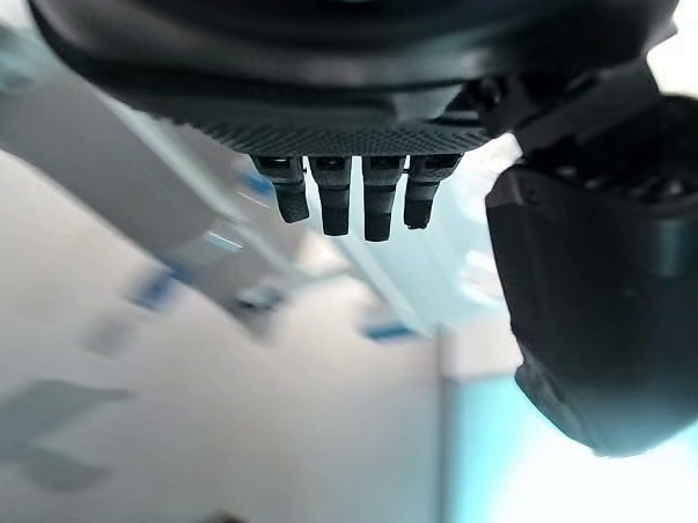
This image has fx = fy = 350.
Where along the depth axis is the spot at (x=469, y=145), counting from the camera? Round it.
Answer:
Roughly 7 cm.
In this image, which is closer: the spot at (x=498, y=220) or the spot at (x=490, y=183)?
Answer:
The spot at (x=498, y=220).
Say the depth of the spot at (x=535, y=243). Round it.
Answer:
Roughly 6 cm.
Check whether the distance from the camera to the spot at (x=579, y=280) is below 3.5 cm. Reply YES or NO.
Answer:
NO.
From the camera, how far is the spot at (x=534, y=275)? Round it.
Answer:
Roughly 6 cm.
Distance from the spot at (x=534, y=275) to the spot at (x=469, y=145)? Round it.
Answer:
Roughly 3 cm.
